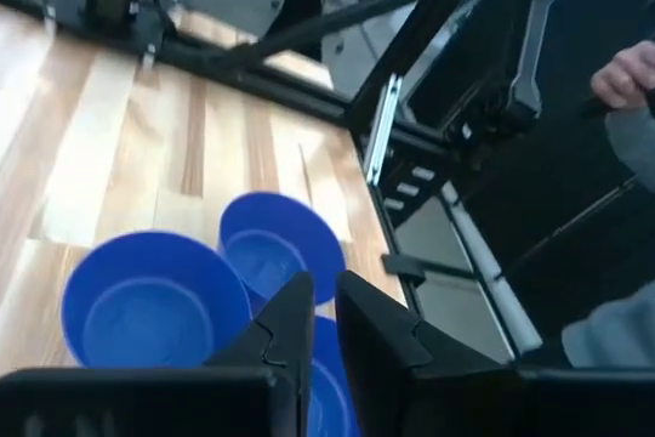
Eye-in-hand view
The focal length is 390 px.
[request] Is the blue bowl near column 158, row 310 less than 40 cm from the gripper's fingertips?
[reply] yes
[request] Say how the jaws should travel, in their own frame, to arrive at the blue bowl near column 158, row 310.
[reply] left 11.6 cm; down 11.4 cm; forward 17.0 cm
